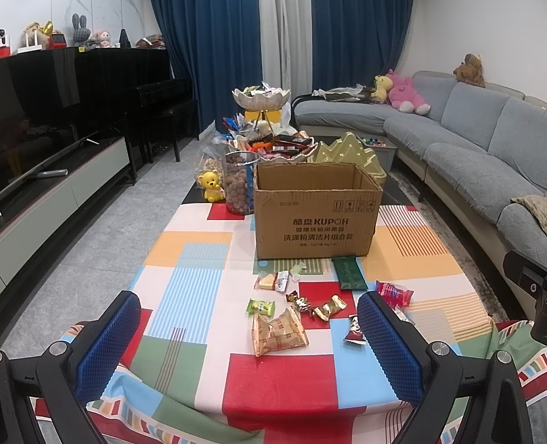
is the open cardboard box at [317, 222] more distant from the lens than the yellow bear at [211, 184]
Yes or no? No.
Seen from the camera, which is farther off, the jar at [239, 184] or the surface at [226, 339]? The jar at [239, 184].
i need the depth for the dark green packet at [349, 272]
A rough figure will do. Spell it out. Forty-eight centimetres.
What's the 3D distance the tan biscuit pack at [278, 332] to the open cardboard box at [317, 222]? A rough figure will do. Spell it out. Twenty-one centimetres.
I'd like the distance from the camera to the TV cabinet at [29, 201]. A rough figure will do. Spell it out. Eighty-three centimetres.
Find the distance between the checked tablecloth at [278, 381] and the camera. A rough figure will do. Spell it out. Thirty-one centimetres.
